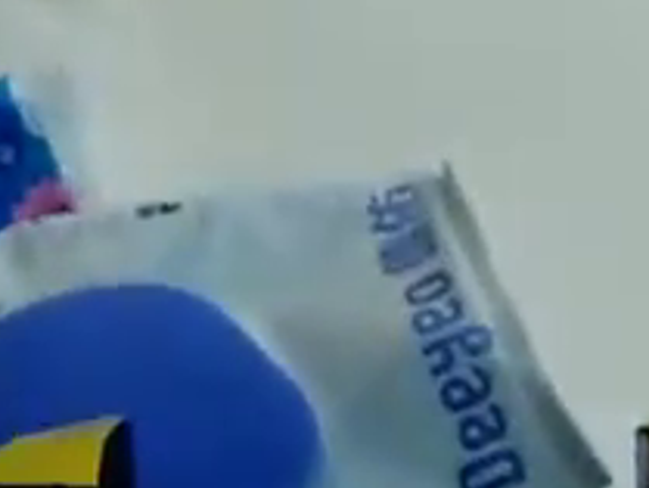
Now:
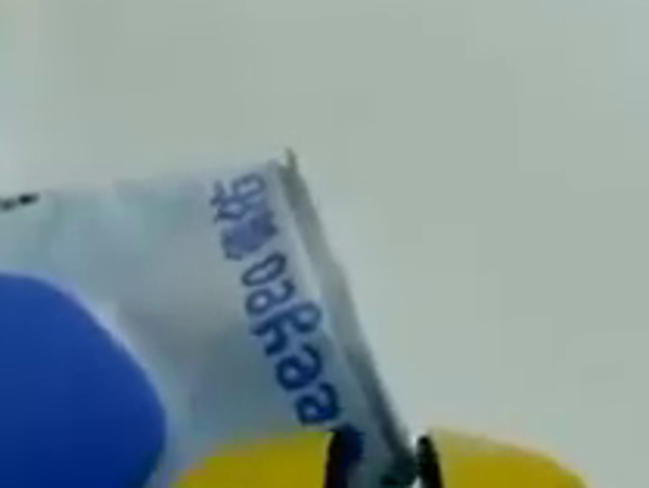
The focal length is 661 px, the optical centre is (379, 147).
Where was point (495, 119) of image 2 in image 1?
[625, 116]
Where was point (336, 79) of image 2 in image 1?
[466, 71]
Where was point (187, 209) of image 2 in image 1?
[343, 221]
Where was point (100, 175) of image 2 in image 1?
[232, 175]
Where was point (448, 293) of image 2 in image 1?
[589, 300]
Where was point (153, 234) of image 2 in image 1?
[300, 245]
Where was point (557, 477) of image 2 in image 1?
moved
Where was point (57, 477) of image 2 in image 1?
out of view
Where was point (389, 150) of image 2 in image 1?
[524, 149]
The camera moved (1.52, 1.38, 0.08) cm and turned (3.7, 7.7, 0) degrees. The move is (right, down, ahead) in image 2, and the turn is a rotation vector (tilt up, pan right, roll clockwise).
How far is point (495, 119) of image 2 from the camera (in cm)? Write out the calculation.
Match in image 1: (625, 116)
Lens distortion: too large to triangulate
Estimated depth ≈ 23.0 cm
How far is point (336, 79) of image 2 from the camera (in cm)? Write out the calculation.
Match in image 1: (466, 71)
Lens distortion: small
With the camera's turn undone = (466, 71) rotated by (-3.7, -7.7, 0) degrees = (376, 115)
Parallax in x = 376 - 336 = 40 px
Pixels from centre = 376 - 379 = -3 px
Depth = (focal length * move right - pixels from centre * move ahead) / parallax = (661 * 1.52 - (-3) * 0.08) / 40 = (1004.72 - (-0.24)) / 40 = 1004.96 / 40 = 25.1 cm
